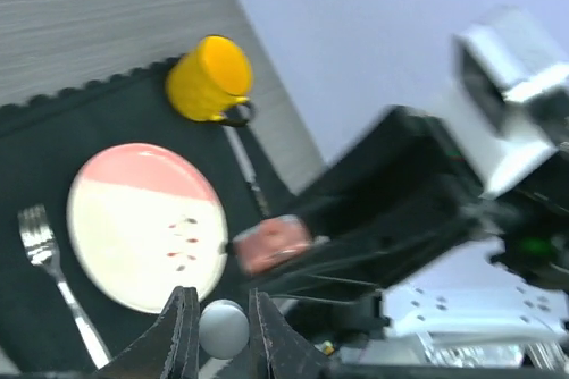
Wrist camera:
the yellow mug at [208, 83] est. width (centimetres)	11.8
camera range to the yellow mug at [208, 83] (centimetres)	56.1
